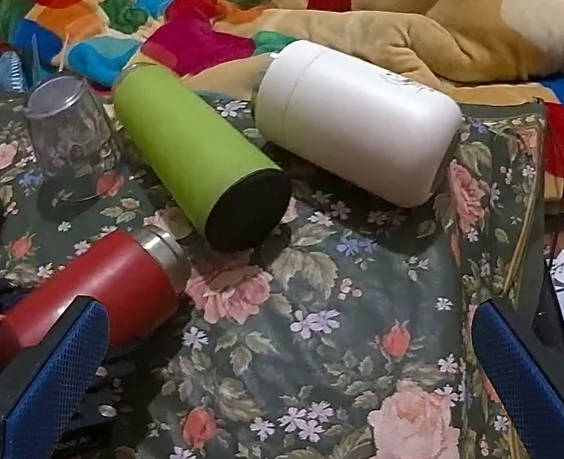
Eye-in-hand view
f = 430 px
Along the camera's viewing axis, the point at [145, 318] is 22.1 cm out.
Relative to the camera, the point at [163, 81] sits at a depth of 31.2 cm.
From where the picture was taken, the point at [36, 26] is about 60.9 cm away.
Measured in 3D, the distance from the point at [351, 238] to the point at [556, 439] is 22.9 cm.
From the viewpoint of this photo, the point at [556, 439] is 6.9 cm away.
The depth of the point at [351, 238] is 29.4 cm.
